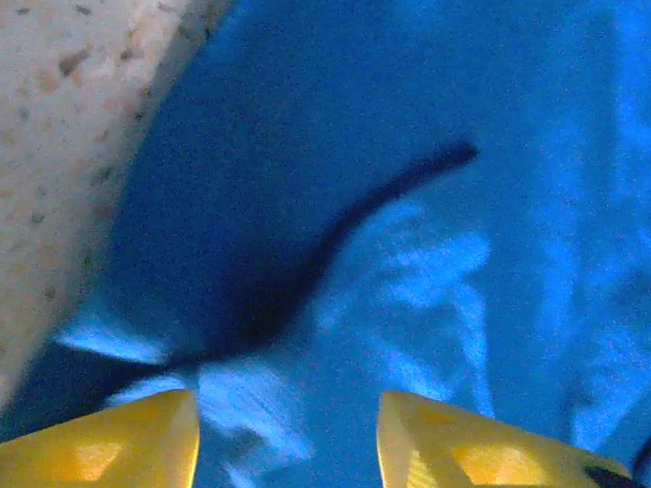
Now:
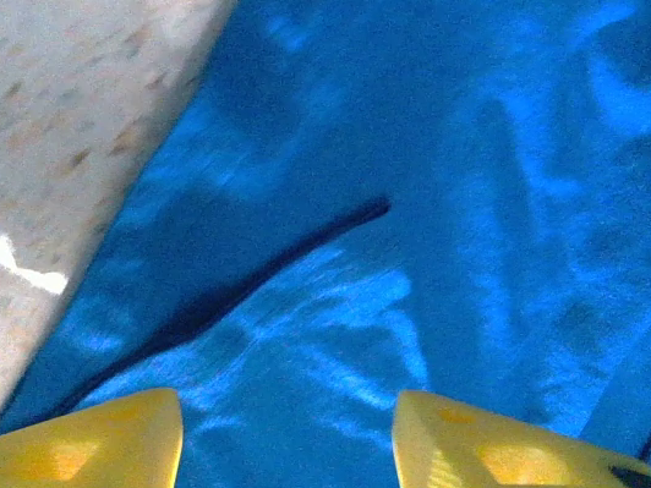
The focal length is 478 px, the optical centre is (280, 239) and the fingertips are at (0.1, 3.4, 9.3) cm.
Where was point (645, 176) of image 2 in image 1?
out of view
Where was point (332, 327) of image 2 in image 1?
[394, 304]
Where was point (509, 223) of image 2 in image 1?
[587, 179]
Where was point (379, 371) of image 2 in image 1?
[437, 357]
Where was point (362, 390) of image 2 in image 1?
[417, 381]
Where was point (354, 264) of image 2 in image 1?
[429, 225]
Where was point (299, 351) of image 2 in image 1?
[355, 335]
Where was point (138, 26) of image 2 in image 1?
out of view
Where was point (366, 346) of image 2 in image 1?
[429, 328]
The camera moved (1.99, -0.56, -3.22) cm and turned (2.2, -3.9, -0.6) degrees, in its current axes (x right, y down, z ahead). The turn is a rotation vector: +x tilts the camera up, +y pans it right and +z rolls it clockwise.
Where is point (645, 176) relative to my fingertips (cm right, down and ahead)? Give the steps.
In image 1: out of view, so can't triangulate
Depth by eye ≈ 17.5 cm
Right of the camera ≈ 13.6 cm
Down from the camera ≈ -2.3 cm
Offset = (right, down, depth) - fingertips = (13.6, -2.3, 17.5) - (0.1, 3.4, 9.3) = (13.5, -5.7, 8.2) cm
Between the fingers? no
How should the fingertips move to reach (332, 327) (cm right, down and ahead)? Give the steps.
In image 1: (394, 304)
Lens distortion: small
With the camera's turn undone = (394, 304) rotated by (-2.2, 3.9, 0.6) degrees = (429, 326)
Disparity in x = 429 - 332 = 97 px
Pixels from centre = 429 - 280 = 149 px
Depth = (focal length × move right - pixels from centre × move ahead) / disparity = (478 × 1.99 - 149 × (-3.22)) / 97 = (951.22 - (-479.78)) / 97 = 1431 / 97 = 14.8 cm
Right of the camera = (x - centre x) × depth / focal length = (332 - 280) × 14.8 / 478 = 1.6 cm
Down from the camera = (y - centre y) × depth / focal length = (327 - 239) × 14.8 / 478 = 2.7 cm
Offset = (right, down, depth) - fingertips = (1.6, 2.7, 14.8) - (0.1, 3.4, 9.3) = (1.5, -0.7, 5.5) cm
Between the fingers? no
